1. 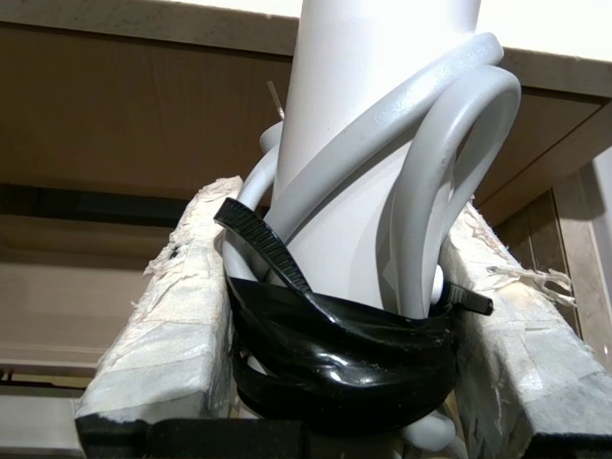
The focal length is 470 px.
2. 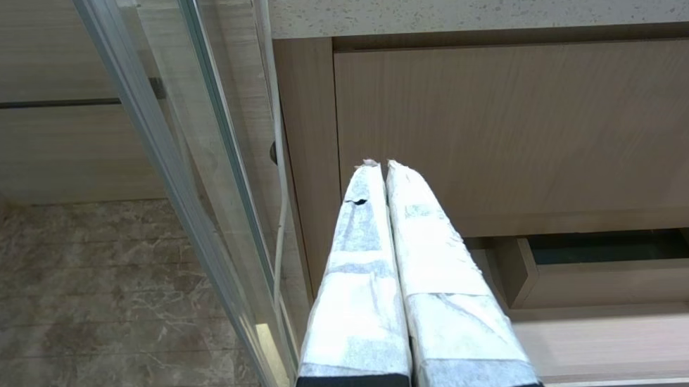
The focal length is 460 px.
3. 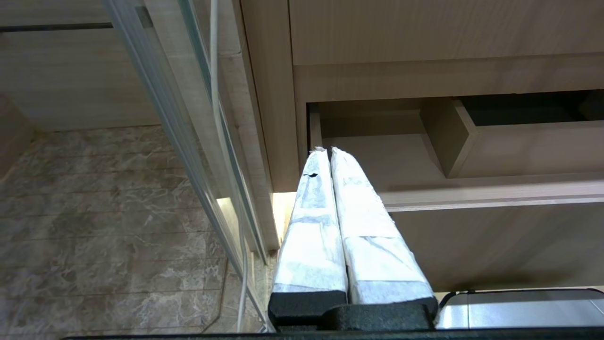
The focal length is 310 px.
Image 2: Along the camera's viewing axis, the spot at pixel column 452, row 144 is 541 millimetres out.
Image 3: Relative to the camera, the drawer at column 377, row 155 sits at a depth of 653 millimetres.
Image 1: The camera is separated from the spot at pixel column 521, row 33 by 356 millimetres.
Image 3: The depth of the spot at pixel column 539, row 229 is 378 millimetres.
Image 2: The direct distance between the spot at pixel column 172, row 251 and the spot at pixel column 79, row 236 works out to 267 millimetres.
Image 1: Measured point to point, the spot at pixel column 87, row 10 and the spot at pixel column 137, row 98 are 126 millimetres apart.
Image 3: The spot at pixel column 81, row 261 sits 743 millimetres from the camera.
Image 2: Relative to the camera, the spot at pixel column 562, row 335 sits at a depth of 781 millimetres.
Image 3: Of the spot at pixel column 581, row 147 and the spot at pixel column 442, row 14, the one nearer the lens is the spot at pixel column 442, row 14.
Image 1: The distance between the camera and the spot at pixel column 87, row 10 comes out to 307 millimetres.
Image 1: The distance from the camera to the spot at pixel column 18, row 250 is 773 millimetres.
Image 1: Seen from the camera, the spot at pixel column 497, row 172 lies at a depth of 539 millimetres.
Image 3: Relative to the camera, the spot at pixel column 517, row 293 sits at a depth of 517 millimetres.
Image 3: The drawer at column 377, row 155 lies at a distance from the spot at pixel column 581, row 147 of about 383 millimetres.
